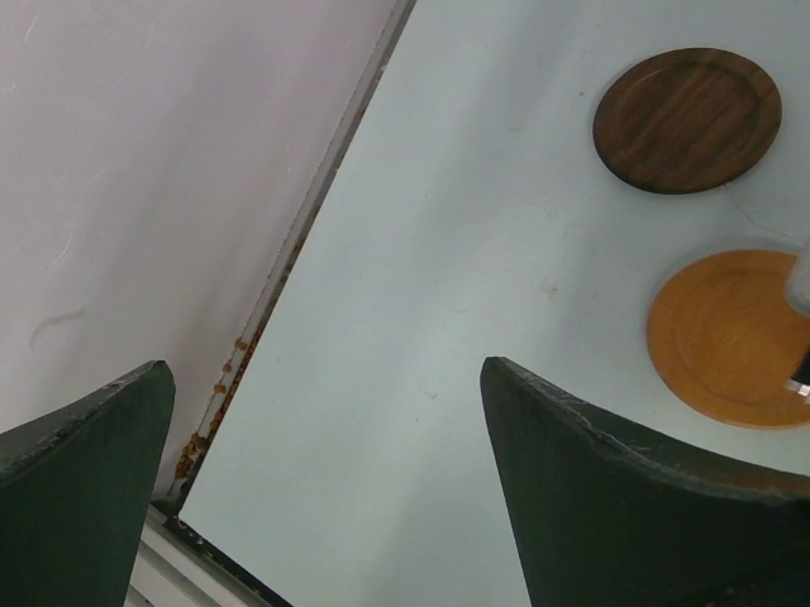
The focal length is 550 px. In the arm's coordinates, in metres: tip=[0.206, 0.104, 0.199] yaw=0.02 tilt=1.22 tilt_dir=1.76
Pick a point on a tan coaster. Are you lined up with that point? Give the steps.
Tan coaster: pixel (730, 335)
Where the gripper would land if lowered straight down: (470, 428)
Gap right in the picture ≈ 0.133 m
Gap up in the picture ≈ 0.038 m
Picture right, in the arm's axes = (cos(yaw), sin(yaw)) = (cos(0.02), sin(0.02)) = (1.000, 0.020)
Picture up, in the arm's axes = (-sin(yaw), cos(yaw)) = (-0.020, 1.000)
Move = gap right × picture right + gap up × picture up = 0.133 × (1.000, 0.020) + 0.038 × (-0.020, 1.000) = (0.132, 0.041) m
Target = tip + move = (0.206, 0.104) + (0.132, 0.041) = (0.338, 0.145) m
Distance to move = √(0.132² + 0.041²) = 0.138 m
Lined up (within 0.02 m)? 0.138 ≥ 0.02, so no
